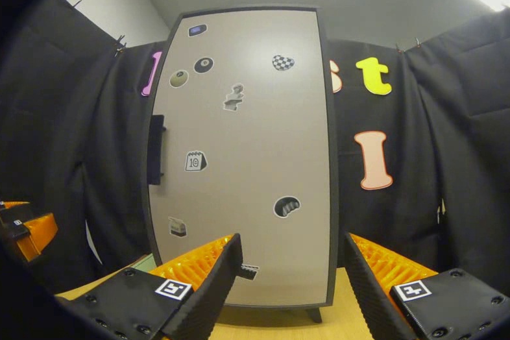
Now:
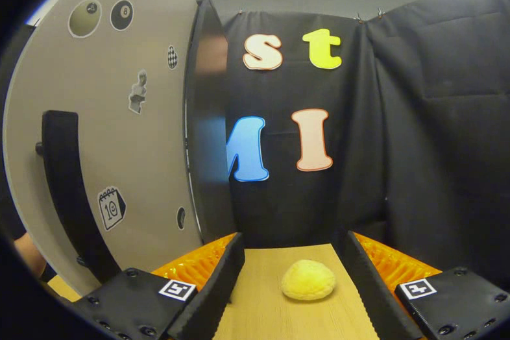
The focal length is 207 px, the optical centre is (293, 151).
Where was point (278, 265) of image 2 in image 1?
hidden
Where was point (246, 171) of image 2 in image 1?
hidden
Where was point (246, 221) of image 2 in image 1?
hidden
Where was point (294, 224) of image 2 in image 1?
hidden
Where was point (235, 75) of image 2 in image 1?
hidden
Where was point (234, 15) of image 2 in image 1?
hidden
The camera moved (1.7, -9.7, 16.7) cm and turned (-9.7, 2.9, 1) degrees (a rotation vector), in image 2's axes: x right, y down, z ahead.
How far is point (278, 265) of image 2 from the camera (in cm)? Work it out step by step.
In image 1: hidden, so can't triangulate
Depth by eye ≈ 66.0 cm
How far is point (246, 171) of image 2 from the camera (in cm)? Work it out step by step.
In image 1: hidden, so can't triangulate
Depth by eye ≈ 82.5 cm
